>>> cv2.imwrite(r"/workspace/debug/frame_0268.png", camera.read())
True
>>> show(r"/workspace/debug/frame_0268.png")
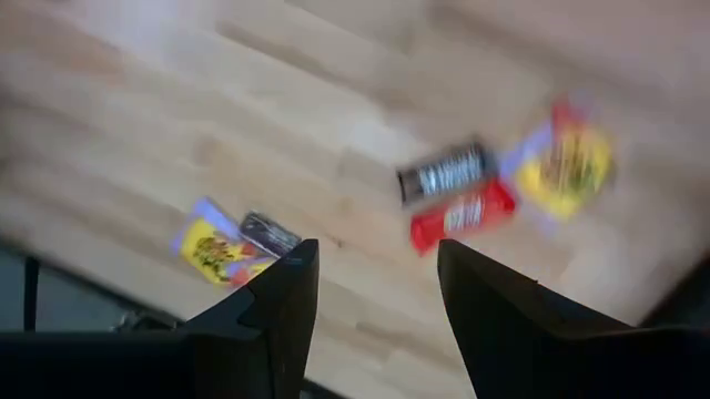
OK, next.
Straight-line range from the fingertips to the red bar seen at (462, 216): 20.8 cm.
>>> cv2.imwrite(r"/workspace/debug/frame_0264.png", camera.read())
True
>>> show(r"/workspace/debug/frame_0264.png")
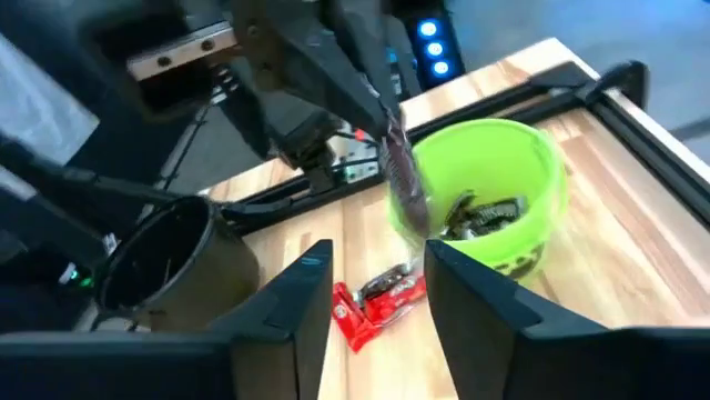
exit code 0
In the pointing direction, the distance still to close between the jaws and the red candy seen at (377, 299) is 23.9 cm.
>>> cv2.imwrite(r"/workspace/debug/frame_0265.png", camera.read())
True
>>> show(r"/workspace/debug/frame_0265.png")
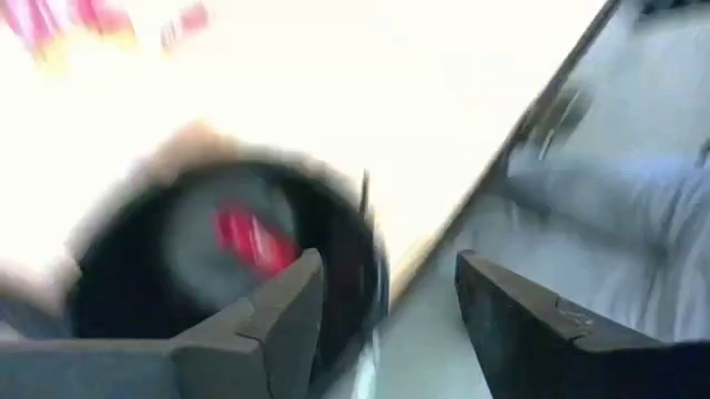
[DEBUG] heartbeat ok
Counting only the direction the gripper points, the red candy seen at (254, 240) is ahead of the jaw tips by 14.3 cm.
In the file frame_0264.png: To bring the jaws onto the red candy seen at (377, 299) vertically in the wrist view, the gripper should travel 18.8 cm down.
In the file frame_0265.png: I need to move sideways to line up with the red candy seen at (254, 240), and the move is 8.7 cm left.
